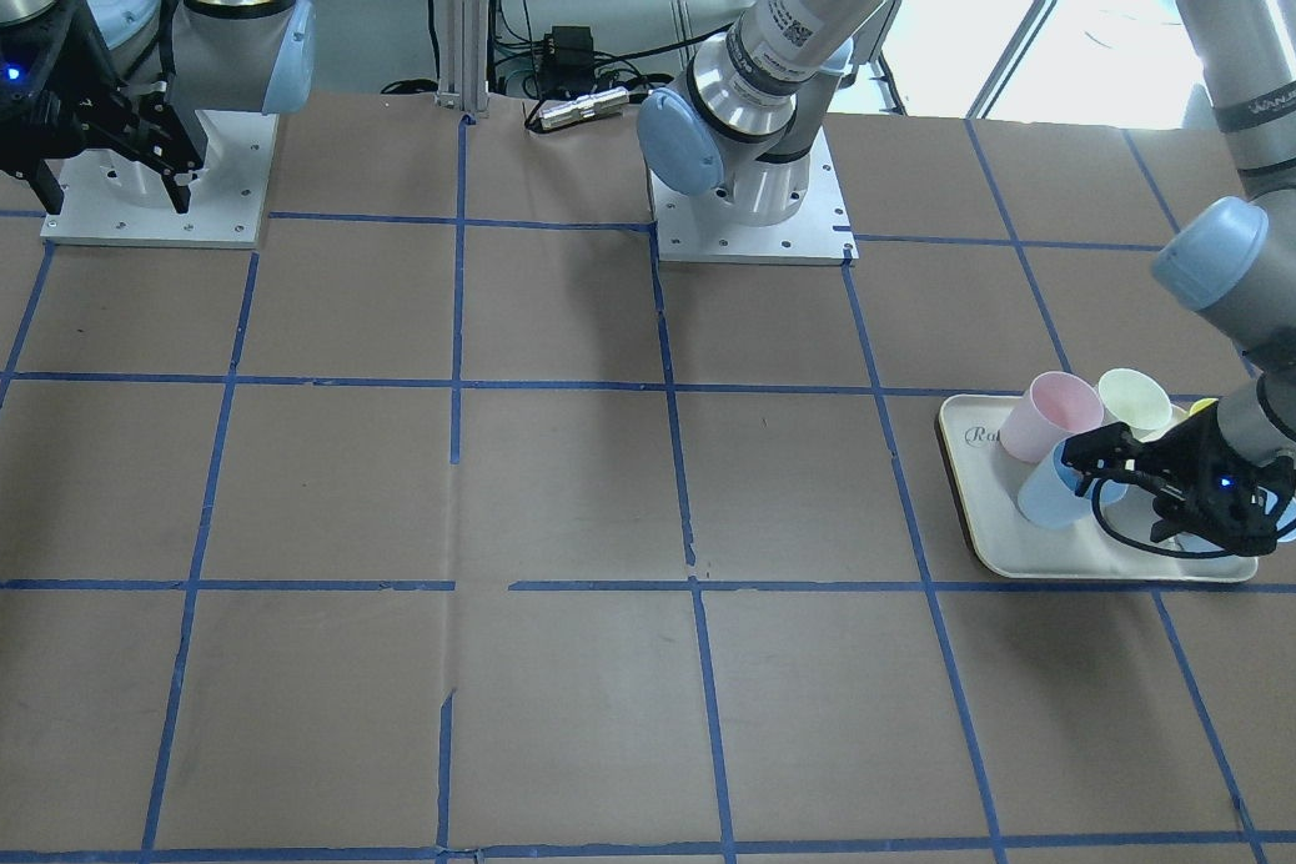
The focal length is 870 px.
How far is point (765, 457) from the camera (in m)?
0.941
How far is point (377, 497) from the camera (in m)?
0.899
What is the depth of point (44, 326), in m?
0.984
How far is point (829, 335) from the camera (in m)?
1.036
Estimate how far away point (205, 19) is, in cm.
88.4
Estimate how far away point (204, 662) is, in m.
0.803
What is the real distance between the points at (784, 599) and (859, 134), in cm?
71.9
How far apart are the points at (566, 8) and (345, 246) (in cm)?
167.2
